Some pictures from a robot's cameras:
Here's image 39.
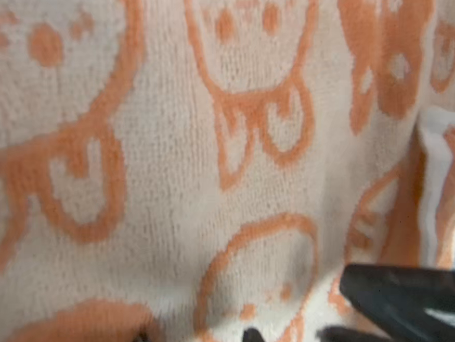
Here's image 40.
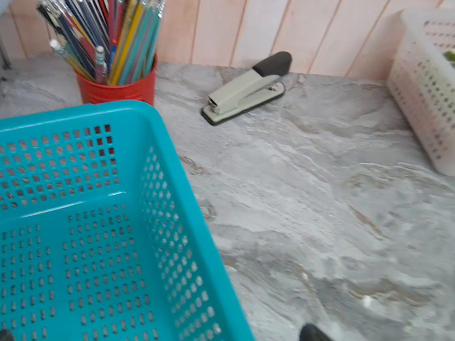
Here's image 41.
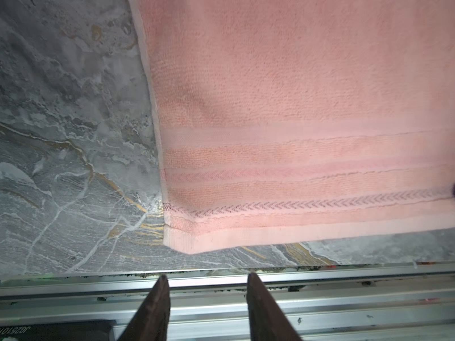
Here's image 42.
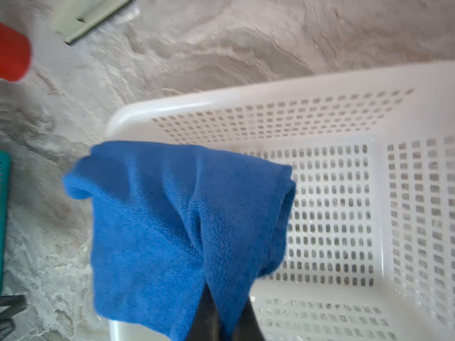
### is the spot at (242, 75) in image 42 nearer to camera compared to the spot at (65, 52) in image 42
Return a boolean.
True

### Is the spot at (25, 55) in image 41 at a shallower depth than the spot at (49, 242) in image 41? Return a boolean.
True

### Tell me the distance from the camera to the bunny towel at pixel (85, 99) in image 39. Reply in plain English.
It's roughly 6.7 centimeters from the lens.

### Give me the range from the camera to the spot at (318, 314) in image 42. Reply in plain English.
About 22.3 centimeters.

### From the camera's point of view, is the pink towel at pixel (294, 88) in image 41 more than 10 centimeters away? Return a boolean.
True

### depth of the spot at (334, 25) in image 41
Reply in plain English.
Close to 14.3 centimeters.

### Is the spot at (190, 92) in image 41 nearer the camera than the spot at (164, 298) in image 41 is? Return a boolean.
False

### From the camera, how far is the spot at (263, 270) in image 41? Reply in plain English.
I'd say 19.1 centimeters.

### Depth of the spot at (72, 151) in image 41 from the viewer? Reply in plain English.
13.6 centimeters from the camera.

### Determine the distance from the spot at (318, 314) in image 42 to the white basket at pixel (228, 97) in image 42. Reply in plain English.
Roughly 24.5 centimeters in a straight line.

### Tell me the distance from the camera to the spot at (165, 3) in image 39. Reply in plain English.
That's 7.2 centimeters.

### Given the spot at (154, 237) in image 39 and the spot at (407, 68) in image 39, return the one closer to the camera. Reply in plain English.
The spot at (154, 237) in image 39 sits closer.

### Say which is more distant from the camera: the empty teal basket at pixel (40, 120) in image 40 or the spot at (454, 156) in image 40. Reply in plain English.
It would be the spot at (454, 156) in image 40.

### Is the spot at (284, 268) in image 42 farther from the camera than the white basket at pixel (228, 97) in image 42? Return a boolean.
True

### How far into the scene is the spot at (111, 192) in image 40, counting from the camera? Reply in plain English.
The camera is 31.8 centimeters from the spot at (111, 192) in image 40.

